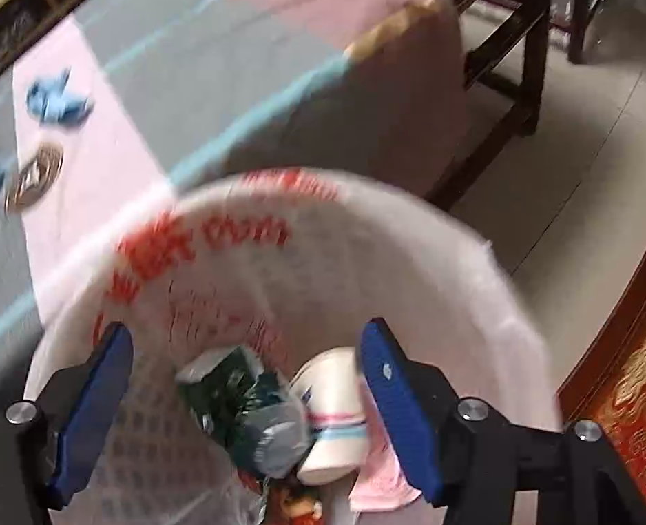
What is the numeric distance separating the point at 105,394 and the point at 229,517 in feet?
0.927

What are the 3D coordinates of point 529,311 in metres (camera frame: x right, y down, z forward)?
(0.328, 0.083, 0.610)

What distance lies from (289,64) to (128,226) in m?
0.166

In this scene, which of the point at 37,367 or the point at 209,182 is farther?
the point at 209,182

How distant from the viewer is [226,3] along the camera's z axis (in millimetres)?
362

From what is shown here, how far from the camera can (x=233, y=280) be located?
0.281 metres

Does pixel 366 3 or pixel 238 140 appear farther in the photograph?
pixel 366 3

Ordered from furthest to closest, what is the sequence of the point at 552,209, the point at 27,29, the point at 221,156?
the point at 27,29, the point at 552,209, the point at 221,156

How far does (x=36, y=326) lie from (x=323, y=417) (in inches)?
8.23

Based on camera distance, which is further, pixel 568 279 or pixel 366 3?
pixel 568 279

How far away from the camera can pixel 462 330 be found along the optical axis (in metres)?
0.191

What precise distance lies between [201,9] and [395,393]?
0.423 m

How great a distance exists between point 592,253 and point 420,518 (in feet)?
1.851

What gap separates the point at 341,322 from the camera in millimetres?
315

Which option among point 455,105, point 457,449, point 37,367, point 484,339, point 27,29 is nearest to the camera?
point 457,449

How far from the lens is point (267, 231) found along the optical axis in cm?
25.5

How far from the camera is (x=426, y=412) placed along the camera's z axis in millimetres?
85

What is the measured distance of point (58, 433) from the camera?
68 millimetres

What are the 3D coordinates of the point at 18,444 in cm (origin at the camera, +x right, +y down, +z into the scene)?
(-5.5, 3.7, 6.0)

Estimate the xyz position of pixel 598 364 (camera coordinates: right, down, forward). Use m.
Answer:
(0.415, 0.158, 0.521)

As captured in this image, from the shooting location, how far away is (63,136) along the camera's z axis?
1.107 feet

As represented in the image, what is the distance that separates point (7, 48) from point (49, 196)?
88.19 inches

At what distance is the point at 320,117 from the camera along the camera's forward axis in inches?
11.27
